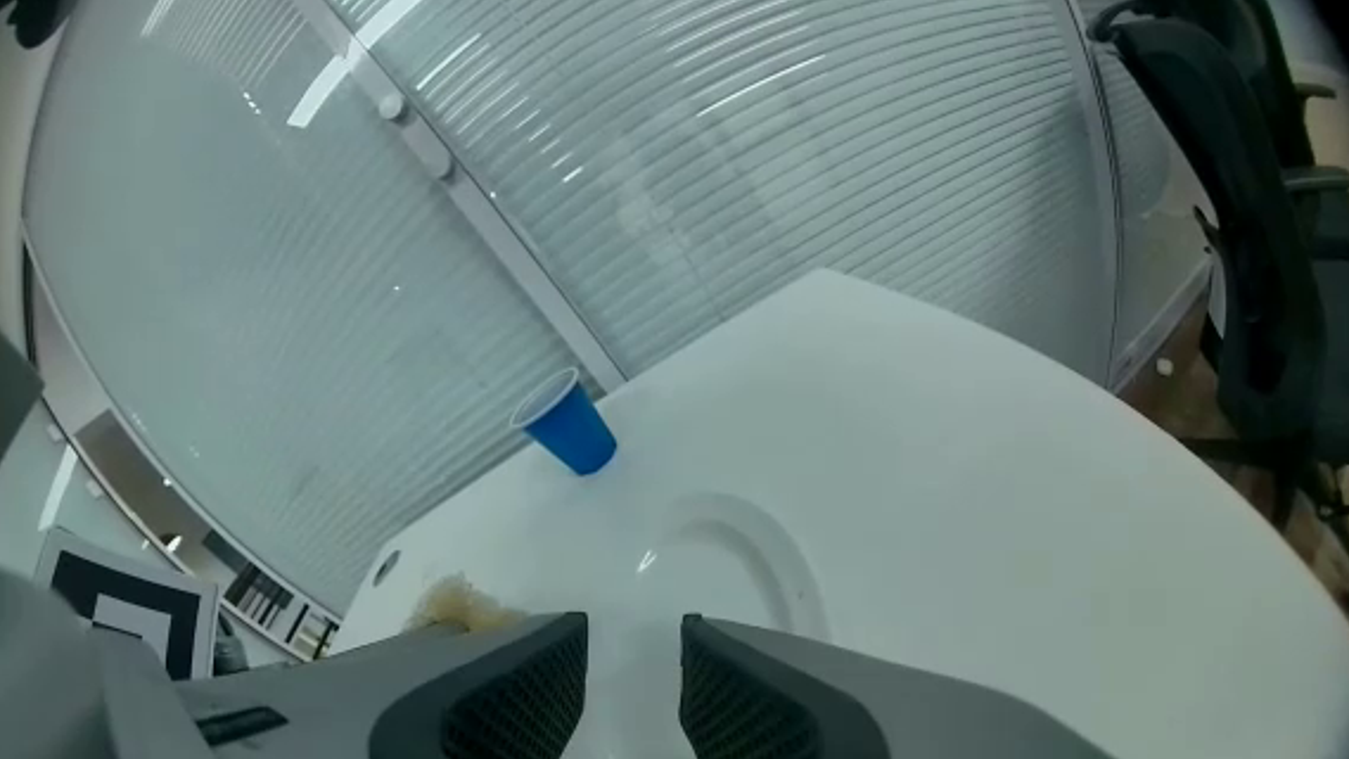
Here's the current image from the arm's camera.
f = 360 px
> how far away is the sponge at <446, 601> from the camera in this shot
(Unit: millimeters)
176 mm
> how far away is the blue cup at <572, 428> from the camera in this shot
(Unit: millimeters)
281 mm
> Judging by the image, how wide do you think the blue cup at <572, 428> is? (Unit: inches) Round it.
2 in
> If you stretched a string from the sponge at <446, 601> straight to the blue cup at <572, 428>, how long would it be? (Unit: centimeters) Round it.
15 cm
